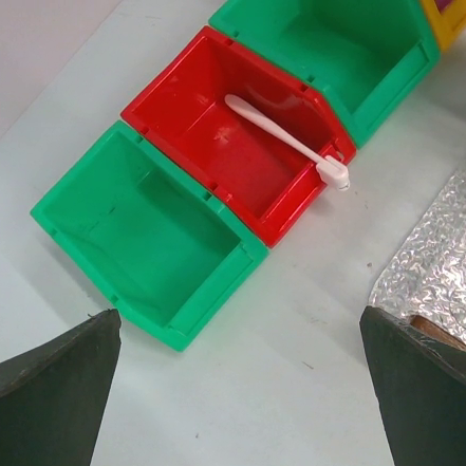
How far laterally do the gripper fingers have to travel to be aligned with the slim white plastic toothbrush at (334,173)? No need to be exact. right 72 millimeters
Along the gripper's axis, how far is the slim white plastic toothbrush at (334,173) ahead of the jaws? No need to be exact. 188 millimeters
